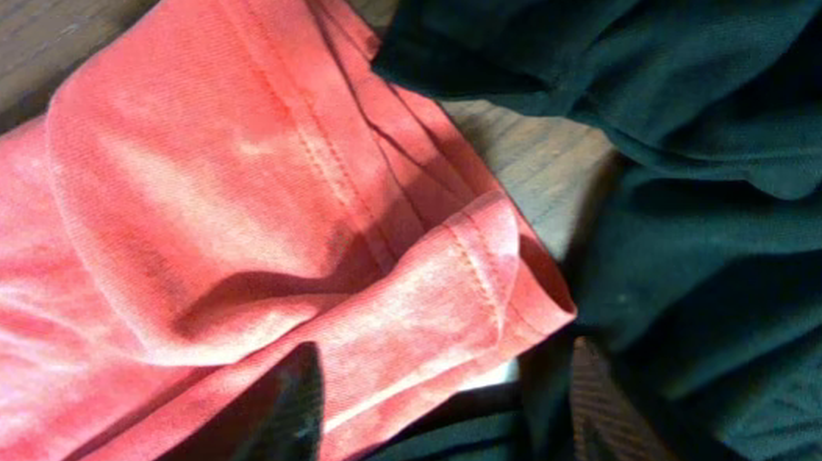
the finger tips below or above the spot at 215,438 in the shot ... Above.
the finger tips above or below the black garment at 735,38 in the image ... Below.
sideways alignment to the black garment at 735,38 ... 3 in to the right.
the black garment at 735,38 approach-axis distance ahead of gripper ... 2 in.
